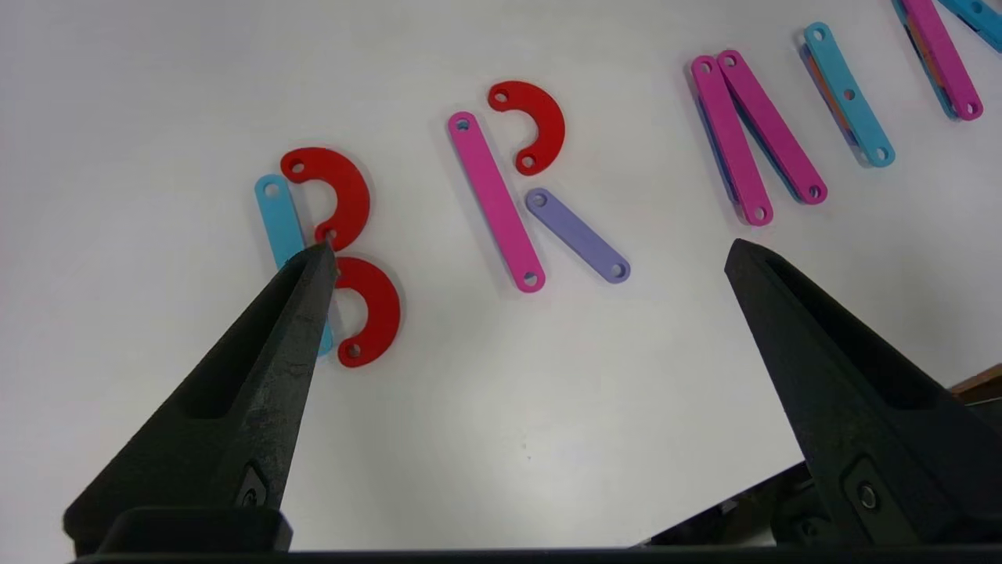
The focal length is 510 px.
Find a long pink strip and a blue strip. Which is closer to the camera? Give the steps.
Long pink strip: at (715, 96), depth ≈ 36.1 cm
Blue strip: at (276, 206), depth ≈ 32.3 cm
Comparison: 32.3 < 36.1
Answer: blue strip
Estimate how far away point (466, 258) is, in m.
0.341
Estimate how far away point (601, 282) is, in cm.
34.6
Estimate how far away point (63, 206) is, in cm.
32.4
